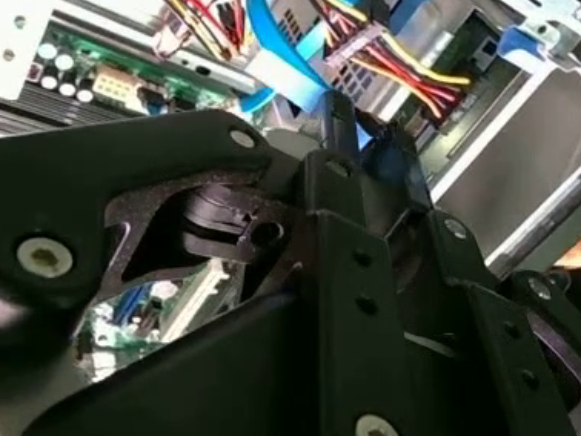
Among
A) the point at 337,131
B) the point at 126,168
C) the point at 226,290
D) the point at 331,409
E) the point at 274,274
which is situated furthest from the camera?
the point at 226,290

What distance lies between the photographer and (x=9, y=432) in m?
0.065

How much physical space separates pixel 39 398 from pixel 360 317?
4.0 cm

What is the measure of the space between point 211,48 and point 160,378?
0.210 metres

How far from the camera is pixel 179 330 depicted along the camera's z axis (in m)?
0.475

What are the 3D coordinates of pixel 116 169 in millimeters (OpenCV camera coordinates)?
(-25, -7, 89)

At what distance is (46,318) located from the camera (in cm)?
6.9

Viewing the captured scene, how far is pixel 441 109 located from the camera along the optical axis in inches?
8.08

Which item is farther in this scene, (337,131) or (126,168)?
(337,131)

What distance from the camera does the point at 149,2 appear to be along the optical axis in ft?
1.021

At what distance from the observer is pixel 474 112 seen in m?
0.217

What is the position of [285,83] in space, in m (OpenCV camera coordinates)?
(-0.001, -0.035, 0.159)

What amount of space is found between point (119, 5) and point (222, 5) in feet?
0.171

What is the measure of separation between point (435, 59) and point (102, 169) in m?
0.149

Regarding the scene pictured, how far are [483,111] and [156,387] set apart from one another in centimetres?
18.1

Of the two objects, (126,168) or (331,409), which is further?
(126,168)

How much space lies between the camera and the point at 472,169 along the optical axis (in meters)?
0.310

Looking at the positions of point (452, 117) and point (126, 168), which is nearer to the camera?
point (126, 168)

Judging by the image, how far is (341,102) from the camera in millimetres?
154

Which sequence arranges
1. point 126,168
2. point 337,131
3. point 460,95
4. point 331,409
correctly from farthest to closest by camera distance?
point 460,95, point 337,131, point 126,168, point 331,409

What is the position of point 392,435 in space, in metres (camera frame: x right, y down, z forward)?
(0.011, 0.024, 0.068)

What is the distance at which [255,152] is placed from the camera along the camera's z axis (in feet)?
0.360

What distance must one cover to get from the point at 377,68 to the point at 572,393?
118mm
